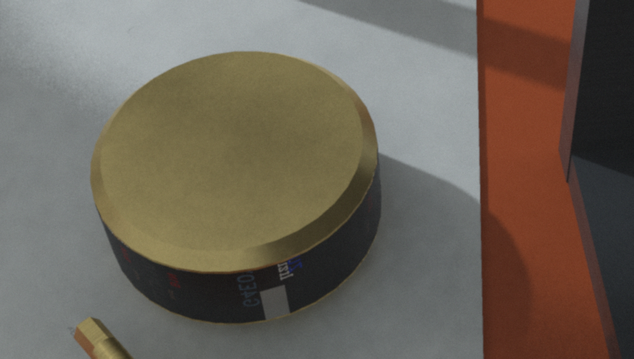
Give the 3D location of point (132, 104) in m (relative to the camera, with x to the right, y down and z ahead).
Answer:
(-0.056, -0.023, 0.346)

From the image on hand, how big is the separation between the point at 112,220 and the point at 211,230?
0.098 ft

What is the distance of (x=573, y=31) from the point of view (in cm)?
32.6

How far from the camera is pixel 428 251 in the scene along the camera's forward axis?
0.345 metres

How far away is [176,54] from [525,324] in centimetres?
16.2

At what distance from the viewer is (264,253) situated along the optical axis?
12.16 inches

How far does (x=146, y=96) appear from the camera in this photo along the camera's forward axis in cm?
34.8

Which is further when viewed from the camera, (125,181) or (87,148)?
(87,148)

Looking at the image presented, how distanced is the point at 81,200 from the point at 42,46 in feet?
0.255

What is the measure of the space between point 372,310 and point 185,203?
0.063 metres

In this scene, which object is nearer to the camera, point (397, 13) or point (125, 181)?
point (125, 181)

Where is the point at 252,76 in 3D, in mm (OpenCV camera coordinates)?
(-20, -31, 349)

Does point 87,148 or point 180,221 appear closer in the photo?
point 180,221

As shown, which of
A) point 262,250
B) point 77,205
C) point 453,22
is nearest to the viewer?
point 262,250

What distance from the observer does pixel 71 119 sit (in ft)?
1.291

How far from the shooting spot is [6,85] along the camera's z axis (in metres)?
0.407

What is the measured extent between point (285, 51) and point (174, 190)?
10.0cm

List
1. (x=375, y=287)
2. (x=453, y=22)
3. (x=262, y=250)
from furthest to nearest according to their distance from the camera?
(x=453, y=22), (x=375, y=287), (x=262, y=250)

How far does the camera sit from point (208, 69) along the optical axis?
353 mm

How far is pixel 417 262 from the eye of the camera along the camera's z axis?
1.125 feet

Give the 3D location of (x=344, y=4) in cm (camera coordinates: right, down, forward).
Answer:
(1.0, -6.4, 41.8)

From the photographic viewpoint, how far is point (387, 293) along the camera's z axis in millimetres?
337
